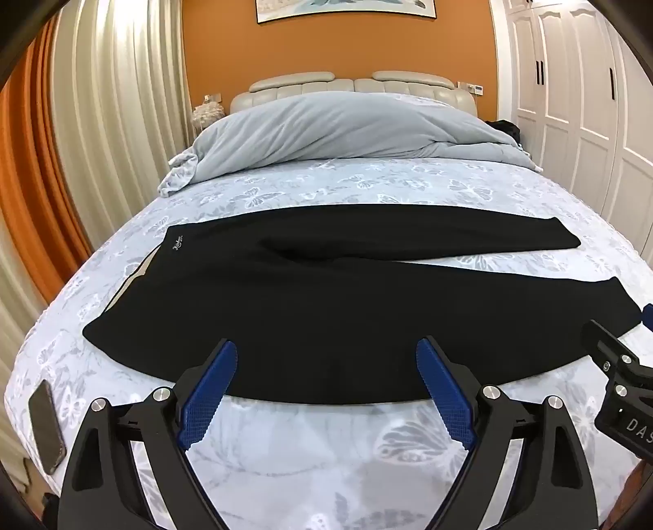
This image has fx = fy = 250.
The photo places the point at [338, 274] at a depth of 32.0 cm.
The photo places the point at [340, 131] at a depth of 78.7 cm.
The photo places the point at [145, 193] at a depth of 131.9 cm.
The photo places the point at [278, 257] at a depth of 34.2 cm.
The photo places the point at [209, 301] at a depth of 29.7 cm.
The photo places the point at [415, 184] at a depth of 61.7 cm.
The z-distance from the camera to the point at [444, 79] is 133.0 cm.
